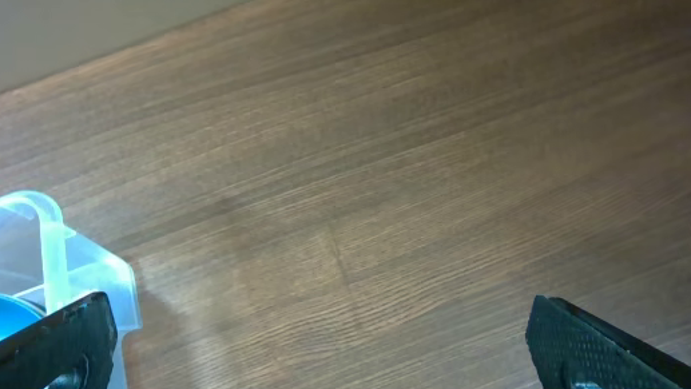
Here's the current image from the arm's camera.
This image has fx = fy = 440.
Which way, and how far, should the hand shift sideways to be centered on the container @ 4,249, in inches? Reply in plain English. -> The arm's lateral step to align the jaws with the container @ 4,249 is 9.6 inches left.
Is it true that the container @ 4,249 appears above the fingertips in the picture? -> Yes.
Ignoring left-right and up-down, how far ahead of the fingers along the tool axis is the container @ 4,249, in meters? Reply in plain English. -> Moving straight along its axis, the tool tip reaches the level of the container @ 4,249 after 0.187 meters.
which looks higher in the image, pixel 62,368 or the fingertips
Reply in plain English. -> The fingertips are higher in the image.
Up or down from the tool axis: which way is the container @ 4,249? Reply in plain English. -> To aim directly at the container @ 4,249, the end effector must shift, in its own frame, down.
